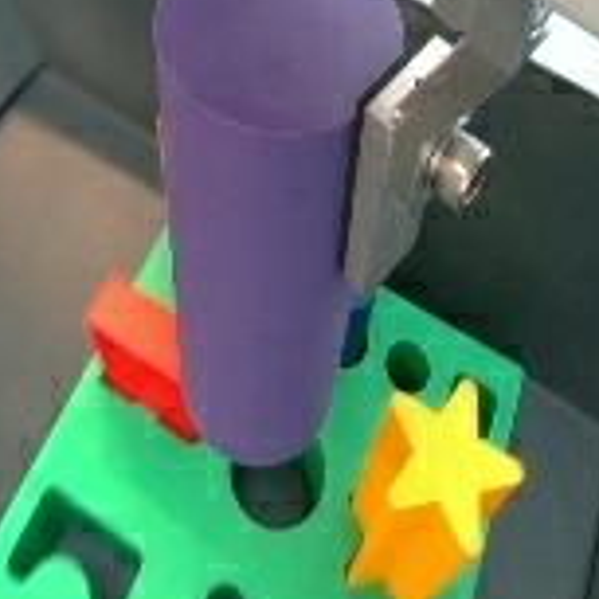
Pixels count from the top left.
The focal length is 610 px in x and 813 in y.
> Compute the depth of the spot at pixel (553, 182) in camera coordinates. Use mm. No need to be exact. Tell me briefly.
Close to 360 millimetres.
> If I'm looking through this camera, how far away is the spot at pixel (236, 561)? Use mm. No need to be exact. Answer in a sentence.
The spot at pixel (236, 561) sits about 315 millimetres away.
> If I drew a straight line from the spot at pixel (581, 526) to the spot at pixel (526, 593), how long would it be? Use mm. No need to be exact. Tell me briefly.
Somewhere around 51 millimetres.
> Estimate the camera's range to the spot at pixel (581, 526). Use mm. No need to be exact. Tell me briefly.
392 millimetres, roughly.
